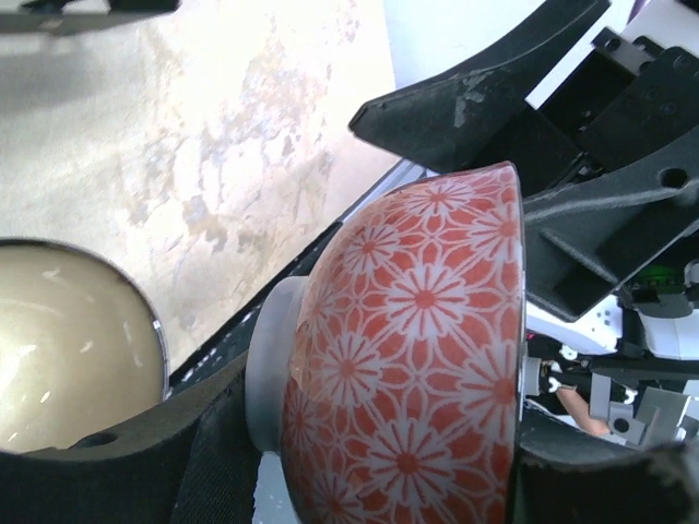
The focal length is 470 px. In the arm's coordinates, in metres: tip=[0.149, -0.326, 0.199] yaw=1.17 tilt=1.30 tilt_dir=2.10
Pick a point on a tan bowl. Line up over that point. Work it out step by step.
Tan bowl: pixel (38, 348)
Spot straight below the gripper: (54, 326)
Gap right in the picture ≈ 0.002 m
Gap up in the picture ≈ -0.011 m
Picture right, in the arm's axes = (cos(yaw), sin(yaw)) = (cos(1.17), sin(1.17)) = (0.390, 0.921)
Picture up, in the arm's axes = (-sin(yaw), cos(yaw)) = (-0.921, 0.390)
Move = gap right × picture right + gap up × picture up = 0.002 × (0.390, 0.921) + (-0.011) × (-0.921, 0.390) = (0.011, -0.002) m
Goal = tip + move = (0.149, -0.326) + (0.011, -0.002) = (0.160, -0.328) m
Length of the move = √(0.011² + (-0.002)²) = 0.011 m
Already lined up (within 0.02 m)? 0.011 < 0.02, so yes
